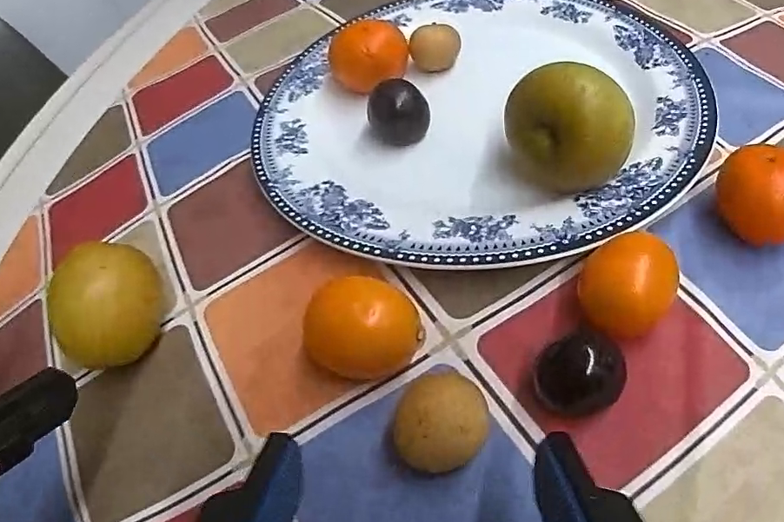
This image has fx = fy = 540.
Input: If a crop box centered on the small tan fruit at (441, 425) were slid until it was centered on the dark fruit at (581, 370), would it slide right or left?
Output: right
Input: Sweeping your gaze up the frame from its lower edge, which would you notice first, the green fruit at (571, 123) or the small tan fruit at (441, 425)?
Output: the small tan fruit
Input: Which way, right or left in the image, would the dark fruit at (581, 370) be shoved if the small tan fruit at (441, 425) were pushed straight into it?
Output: right
